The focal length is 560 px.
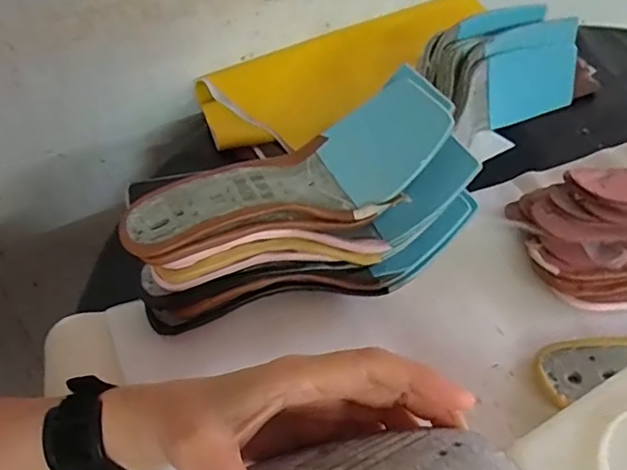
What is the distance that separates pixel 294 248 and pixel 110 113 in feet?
1.038

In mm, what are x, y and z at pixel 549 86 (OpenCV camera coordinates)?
(224, -142, 574)

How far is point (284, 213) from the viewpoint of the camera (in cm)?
37.4

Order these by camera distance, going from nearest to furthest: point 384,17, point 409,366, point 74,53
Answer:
1. point 409,366
2. point 74,53
3. point 384,17

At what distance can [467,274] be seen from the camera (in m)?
0.448

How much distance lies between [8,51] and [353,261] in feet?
1.185

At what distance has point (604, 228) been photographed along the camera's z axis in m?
0.448

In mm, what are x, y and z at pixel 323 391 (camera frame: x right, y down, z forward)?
(4, 68, 241)

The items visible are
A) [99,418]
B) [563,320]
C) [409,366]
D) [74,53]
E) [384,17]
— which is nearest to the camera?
[409,366]

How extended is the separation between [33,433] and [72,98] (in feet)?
1.219

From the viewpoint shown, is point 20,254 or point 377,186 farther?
point 20,254

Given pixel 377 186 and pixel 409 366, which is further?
pixel 377 186

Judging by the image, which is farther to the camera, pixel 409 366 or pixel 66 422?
pixel 66 422

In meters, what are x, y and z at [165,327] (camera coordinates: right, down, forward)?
(-0.104, 0.065, 0.382)

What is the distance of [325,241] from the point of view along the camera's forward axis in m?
0.390

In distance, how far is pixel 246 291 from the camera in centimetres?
38.9

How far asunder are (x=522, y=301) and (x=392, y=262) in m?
0.114

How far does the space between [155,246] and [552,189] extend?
0.326 metres

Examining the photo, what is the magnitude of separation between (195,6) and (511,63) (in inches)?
12.04

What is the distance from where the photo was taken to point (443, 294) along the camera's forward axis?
1.421ft

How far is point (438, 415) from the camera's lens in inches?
10.21

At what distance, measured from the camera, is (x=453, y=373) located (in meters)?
0.394

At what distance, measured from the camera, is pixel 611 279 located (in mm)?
449
